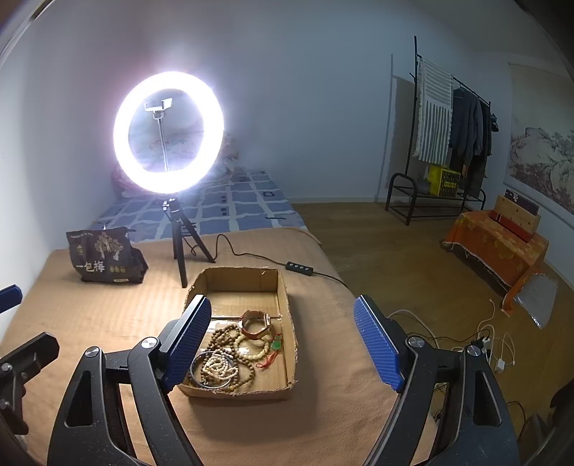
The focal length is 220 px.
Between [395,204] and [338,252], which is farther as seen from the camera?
[395,204]

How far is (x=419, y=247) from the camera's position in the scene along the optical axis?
133.2 centimetres

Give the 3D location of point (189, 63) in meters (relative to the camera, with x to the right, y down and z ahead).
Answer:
(-0.705, -1.320, 1.167)

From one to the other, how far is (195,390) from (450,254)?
1.674m

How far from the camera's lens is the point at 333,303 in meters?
0.457

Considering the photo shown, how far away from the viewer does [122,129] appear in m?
0.345

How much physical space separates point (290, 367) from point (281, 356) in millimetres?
49

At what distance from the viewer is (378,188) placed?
2045 mm

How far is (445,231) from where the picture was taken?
61.90 inches

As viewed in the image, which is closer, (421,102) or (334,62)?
(421,102)

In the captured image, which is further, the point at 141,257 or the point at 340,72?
the point at 340,72

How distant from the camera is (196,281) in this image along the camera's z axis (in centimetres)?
40.9

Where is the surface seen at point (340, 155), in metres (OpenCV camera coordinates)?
(0.510, -0.732, 1.812)

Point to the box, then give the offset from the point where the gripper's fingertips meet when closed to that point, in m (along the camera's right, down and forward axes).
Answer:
(236, 280), offset (-0.099, 0.053, 0.330)

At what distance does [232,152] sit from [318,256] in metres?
0.844

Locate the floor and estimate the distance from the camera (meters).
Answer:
(463,293), 0.898 meters

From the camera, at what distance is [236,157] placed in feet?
3.894

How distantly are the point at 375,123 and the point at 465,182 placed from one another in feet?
3.792

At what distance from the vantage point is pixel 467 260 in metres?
1.133

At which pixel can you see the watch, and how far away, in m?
(255,324), 0.392 m
